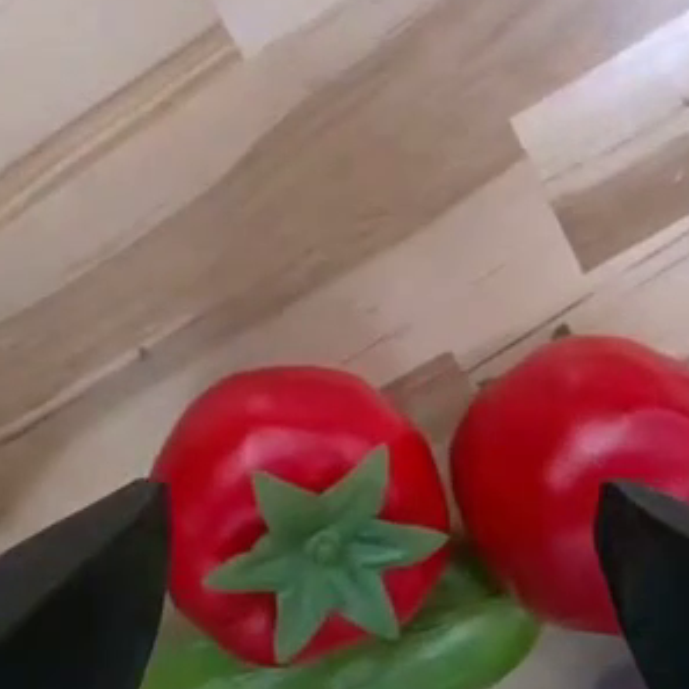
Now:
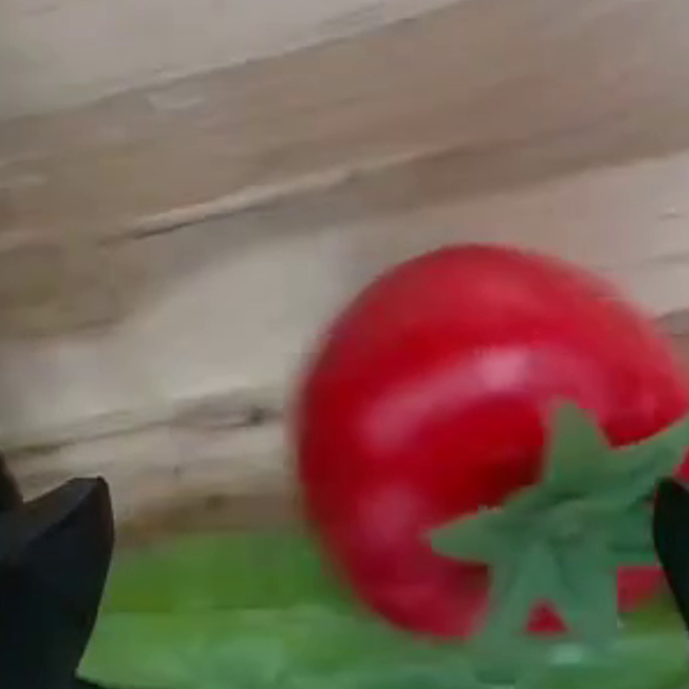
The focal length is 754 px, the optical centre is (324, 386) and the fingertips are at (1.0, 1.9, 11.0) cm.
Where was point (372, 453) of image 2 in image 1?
[187, 540]
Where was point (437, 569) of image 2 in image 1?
[255, 606]
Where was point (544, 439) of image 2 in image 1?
[259, 503]
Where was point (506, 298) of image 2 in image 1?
[254, 407]
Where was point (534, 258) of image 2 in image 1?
[277, 371]
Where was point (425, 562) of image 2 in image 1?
[239, 603]
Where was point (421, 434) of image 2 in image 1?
[209, 518]
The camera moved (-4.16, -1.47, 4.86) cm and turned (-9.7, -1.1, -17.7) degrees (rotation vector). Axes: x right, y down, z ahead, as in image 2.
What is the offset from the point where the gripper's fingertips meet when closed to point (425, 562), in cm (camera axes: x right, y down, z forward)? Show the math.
Same point in image 1: (239, 603)
Lens distortion: small
With the camera's turn undone = (239, 603) rotated by (9.7, 1.1, 17.7) degrees = (215, 439)
Disparity in x = 215 - 425 = -210 px
Pixels from centre = 215 - 324 = -109 px
Depth = (focal length · move right - pixels from centre · move ahead) / disparity = (754 · (-4.16) - (-109) · 4.86) / (-210) = (-3136.64 - (-529.74)) / (-210) = -2606.9 / (-210) = 12.4 cm
Right of the camera = (x - centre x) · depth / focal length = (425 - 324) · 12.4 / 754 = 1.7 cm
Down from the camera = (y - centre y) · depth / focal length = (562 - 386) · 12.4 / 754 = 2.9 cm
Offset = (right, down, depth) - fingertips = (1.7, 2.9, 12.4) - (1.0, 1.9, 11.0) = (0.7, 1.0, 1.4) cm
Would closing now pinch that exact spot? maybe
